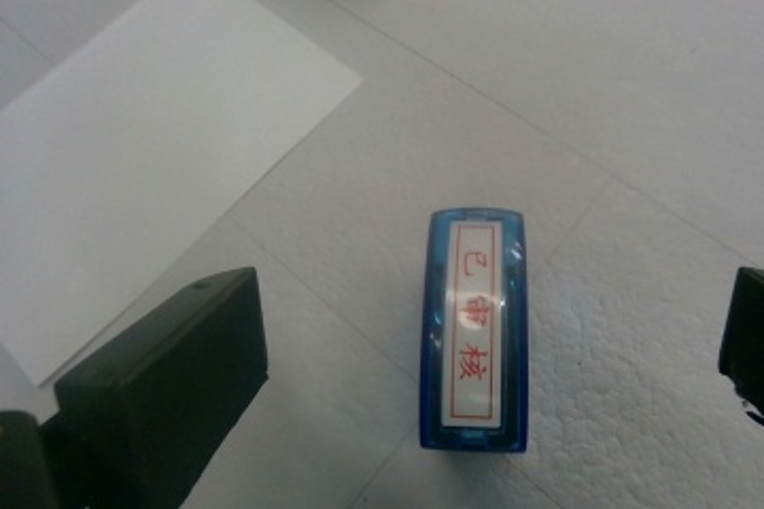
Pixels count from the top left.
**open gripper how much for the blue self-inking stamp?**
0.7 inches

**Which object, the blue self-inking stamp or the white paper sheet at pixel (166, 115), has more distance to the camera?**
The white paper sheet

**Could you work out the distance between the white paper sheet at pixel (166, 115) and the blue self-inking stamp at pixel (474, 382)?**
6.5 inches

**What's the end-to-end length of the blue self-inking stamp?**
1.8 inches

